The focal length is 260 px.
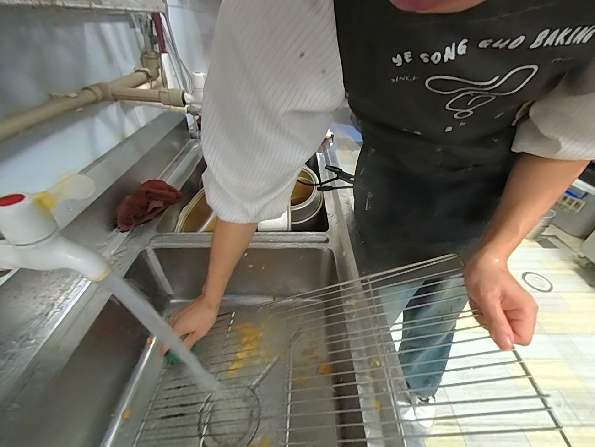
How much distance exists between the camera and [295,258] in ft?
1.955

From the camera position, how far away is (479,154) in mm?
390

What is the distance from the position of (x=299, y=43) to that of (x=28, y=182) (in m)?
0.544

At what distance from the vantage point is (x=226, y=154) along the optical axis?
34.0 centimetres

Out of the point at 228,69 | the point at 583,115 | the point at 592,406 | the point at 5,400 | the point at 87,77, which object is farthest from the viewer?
the point at 592,406

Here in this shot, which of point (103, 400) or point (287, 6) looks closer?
point (287, 6)

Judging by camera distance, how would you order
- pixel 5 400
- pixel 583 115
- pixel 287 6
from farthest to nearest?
pixel 5 400
pixel 583 115
pixel 287 6

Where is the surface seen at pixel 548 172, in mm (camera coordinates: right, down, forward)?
(339, -69, 352)

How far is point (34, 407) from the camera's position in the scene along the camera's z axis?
0.336 metres

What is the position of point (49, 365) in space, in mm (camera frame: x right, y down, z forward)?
(-351, 201, 369)

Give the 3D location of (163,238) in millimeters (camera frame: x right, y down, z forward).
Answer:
(-295, 34, 572)

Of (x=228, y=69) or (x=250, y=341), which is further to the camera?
(x=250, y=341)

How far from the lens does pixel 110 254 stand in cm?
54.0

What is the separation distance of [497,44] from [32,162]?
2.167 feet

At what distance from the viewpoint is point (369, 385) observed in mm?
356

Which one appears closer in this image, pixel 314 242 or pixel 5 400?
pixel 5 400

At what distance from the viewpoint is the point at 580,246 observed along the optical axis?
1516mm

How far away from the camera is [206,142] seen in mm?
331

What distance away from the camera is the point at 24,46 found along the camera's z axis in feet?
1.422

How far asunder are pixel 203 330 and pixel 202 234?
20.1 cm

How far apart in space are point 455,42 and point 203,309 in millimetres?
540

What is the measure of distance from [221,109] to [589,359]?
1791 millimetres

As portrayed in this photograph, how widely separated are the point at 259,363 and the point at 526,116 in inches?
24.89
